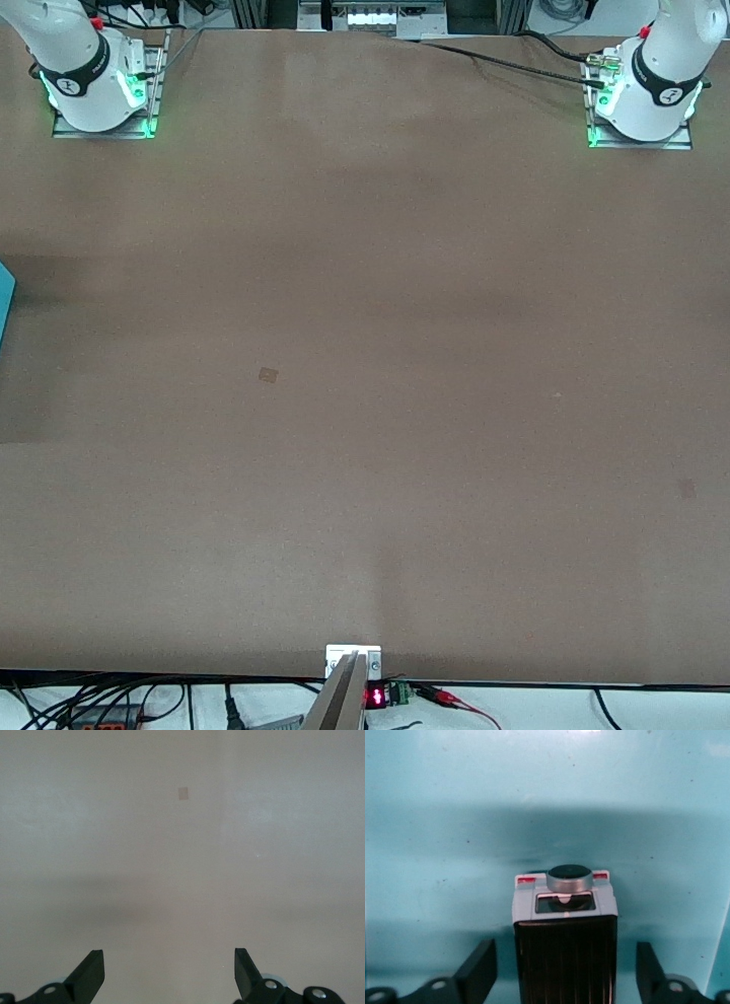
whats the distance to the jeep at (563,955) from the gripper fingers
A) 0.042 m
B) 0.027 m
A
